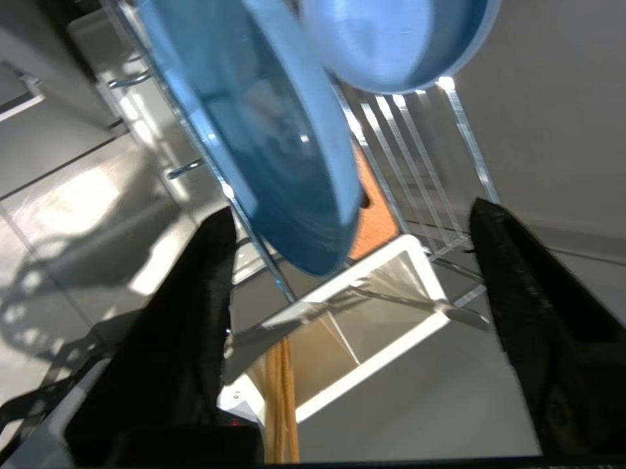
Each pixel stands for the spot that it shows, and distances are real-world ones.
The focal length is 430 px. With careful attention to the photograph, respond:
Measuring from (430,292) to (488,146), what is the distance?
8.61 inches

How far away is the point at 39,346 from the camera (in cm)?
77.2

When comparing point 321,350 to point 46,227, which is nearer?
point 321,350

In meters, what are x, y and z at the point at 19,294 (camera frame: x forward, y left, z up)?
(0.760, 0.518, -0.107)

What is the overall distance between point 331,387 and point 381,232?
0.383ft

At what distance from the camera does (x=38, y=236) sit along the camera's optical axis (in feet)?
2.49

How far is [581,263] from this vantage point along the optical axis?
1.361 ft

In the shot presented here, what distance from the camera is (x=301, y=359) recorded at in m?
0.33

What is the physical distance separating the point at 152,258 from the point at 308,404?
58.7 cm

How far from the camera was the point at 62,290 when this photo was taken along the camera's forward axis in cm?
77.4

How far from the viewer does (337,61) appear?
0.30 meters

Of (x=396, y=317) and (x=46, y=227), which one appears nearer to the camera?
(x=396, y=317)

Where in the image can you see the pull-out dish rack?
(430, 163)

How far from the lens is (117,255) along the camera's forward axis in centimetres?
78.8

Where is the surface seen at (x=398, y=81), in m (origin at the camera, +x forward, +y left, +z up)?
(0.292, -0.059, 0.106)

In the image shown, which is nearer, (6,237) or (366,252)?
(366,252)

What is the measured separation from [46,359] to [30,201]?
0.937 feet

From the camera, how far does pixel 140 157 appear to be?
786 mm
